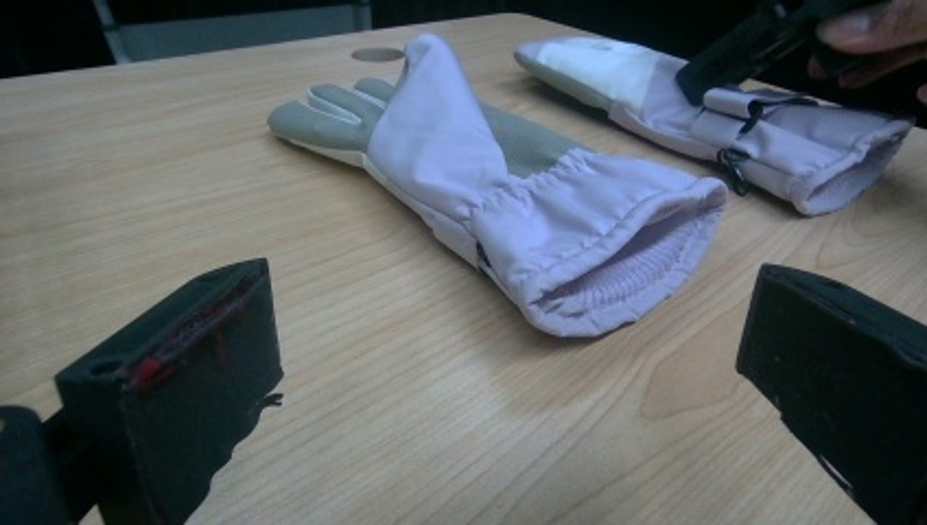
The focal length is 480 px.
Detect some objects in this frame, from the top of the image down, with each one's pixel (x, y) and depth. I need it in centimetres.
1. white and gray glove: [812, 156]; 23.9 cm
2. white and gray glove: [582, 241]; 16.6 cm

